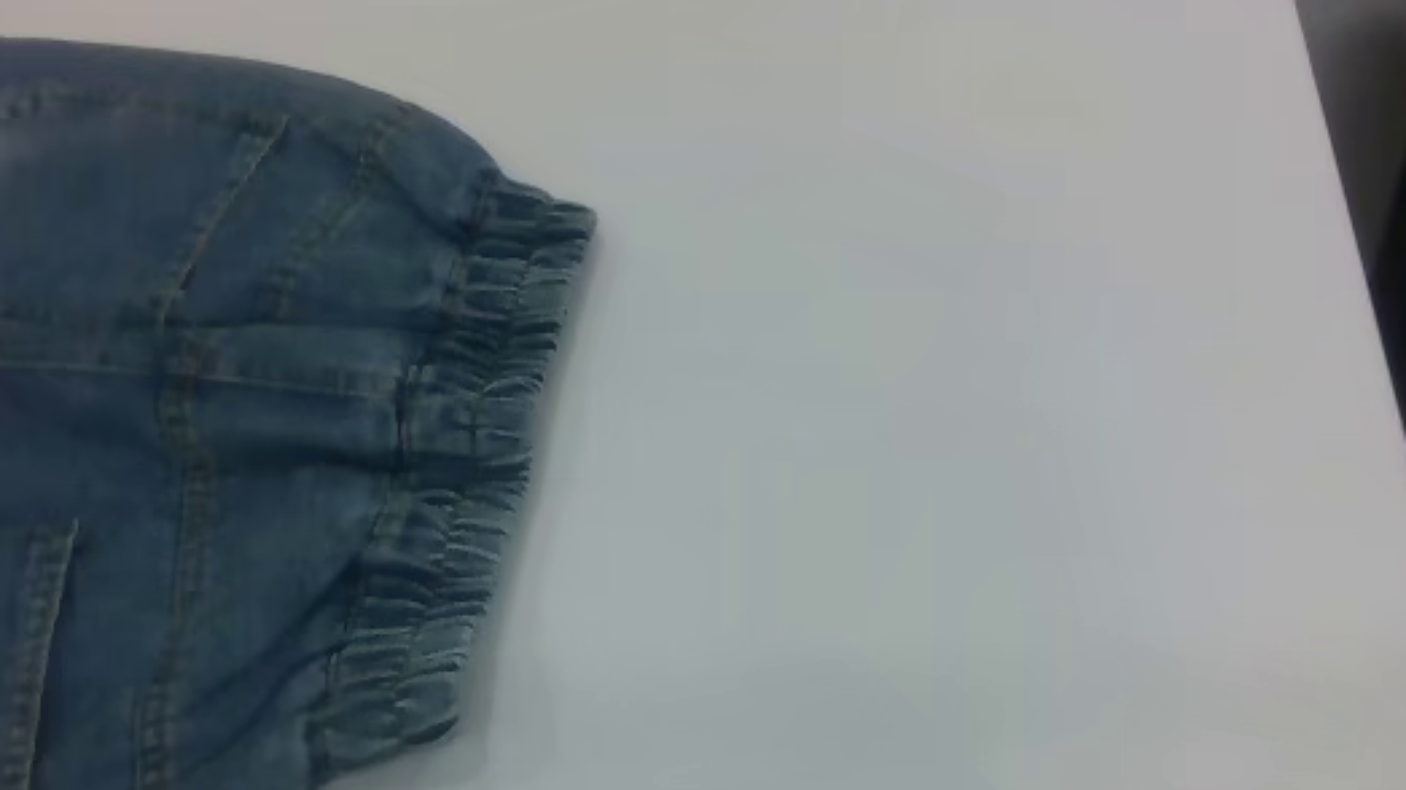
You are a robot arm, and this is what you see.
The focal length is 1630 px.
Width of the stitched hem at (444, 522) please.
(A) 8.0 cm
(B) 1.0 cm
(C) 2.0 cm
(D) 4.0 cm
D

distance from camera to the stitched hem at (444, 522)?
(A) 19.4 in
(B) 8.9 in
A

